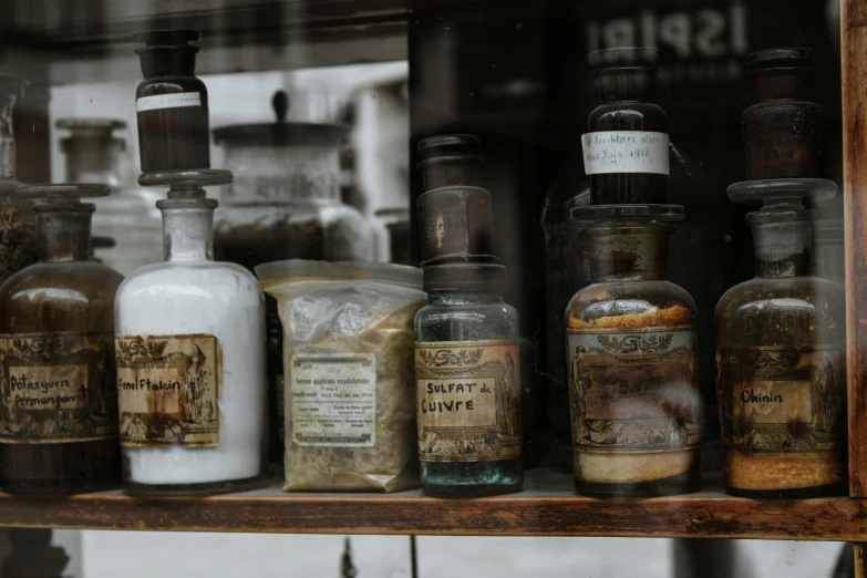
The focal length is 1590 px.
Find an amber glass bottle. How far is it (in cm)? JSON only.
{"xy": [783, 357], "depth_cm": 92.6}
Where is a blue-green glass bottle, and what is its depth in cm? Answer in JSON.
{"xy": [468, 383], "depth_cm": 96.4}
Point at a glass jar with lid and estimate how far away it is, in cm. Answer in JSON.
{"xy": [284, 214], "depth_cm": 118.3}
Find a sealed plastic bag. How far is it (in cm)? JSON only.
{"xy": [347, 373], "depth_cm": 100.3}
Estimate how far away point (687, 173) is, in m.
1.066
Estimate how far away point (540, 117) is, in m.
1.122
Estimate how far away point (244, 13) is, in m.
1.175
